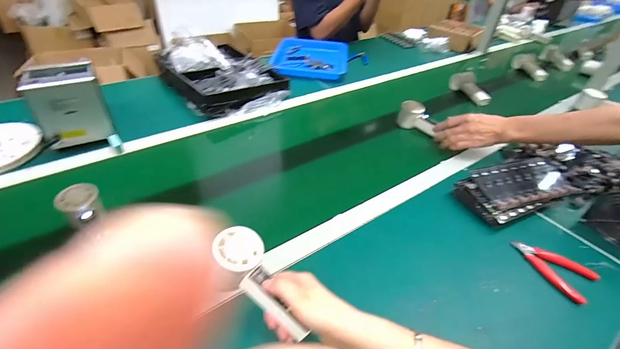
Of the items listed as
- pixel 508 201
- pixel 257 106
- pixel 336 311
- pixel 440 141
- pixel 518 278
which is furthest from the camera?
pixel 257 106

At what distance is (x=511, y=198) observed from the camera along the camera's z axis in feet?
1.909

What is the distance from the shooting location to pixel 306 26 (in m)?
1.320

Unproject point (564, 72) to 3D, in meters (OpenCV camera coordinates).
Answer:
(1.059, -0.424, 1.297)

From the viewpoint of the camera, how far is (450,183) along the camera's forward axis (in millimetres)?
622

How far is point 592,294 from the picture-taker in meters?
0.478

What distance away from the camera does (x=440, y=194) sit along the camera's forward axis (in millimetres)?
612

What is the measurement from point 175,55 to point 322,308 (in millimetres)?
931

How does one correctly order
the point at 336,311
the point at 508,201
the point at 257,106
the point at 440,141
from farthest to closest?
the point at 257,106
the point at 440,141
the point at 508,201
the point at 336,311

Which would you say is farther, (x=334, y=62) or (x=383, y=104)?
(x=383, y=104)

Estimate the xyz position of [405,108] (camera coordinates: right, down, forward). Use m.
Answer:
(0.260, -0.178, 0.848)

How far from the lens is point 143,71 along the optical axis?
87.04 inches

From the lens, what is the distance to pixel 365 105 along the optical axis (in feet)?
5.215

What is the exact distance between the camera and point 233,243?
1.239 ft

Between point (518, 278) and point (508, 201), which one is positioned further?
point (508, 201)

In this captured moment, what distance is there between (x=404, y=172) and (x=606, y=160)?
44.3 centimetres

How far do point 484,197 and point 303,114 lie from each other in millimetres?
1236

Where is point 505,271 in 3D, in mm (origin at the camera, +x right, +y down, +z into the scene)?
(325, 161, 518)

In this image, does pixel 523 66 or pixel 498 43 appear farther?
pixel 498 43

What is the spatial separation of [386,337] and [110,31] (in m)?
2.584

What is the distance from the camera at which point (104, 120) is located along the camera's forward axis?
70.9 centimetres

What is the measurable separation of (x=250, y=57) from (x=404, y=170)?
62.8cm

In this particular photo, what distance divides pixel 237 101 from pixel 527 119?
0.689 metres
